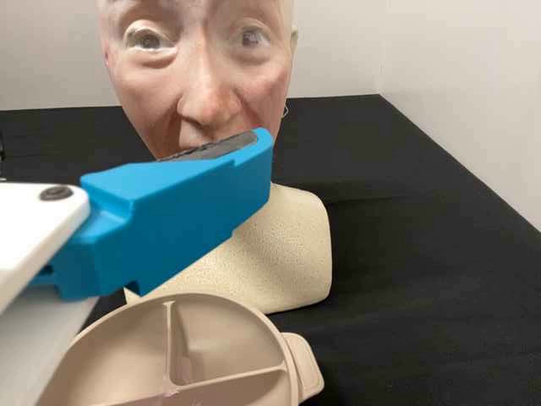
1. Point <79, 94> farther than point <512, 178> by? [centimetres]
39.0
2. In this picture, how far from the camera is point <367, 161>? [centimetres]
60.2
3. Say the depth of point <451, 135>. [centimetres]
60.5
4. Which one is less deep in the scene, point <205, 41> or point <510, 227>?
point <205, 41>
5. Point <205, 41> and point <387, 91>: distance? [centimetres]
74.3
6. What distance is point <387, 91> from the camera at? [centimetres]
85.7
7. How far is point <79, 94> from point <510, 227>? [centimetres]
89.8
